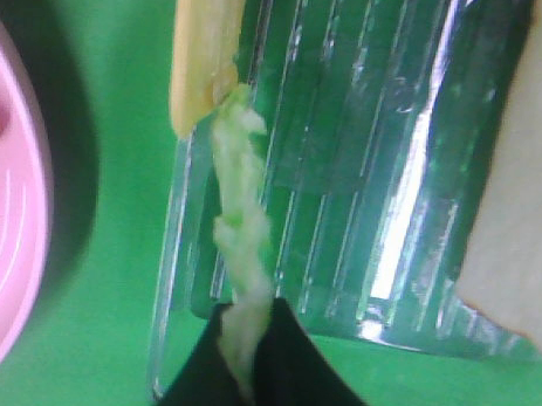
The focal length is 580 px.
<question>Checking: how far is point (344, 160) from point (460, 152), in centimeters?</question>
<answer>Looks like 4.0 centimeters.</answer>
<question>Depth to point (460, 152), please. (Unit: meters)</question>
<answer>Approximately 0.206 meters.</answer>
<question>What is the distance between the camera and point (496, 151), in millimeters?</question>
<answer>Maybe 194 millimeters.</answer>
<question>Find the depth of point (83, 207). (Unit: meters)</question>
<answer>The camera is 0.209 meters from point (83, 207).</answer>
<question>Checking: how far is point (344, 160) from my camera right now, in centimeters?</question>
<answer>The depth is 20.6 centimeters.</answer>
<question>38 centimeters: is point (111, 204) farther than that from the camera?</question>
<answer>no</answer>
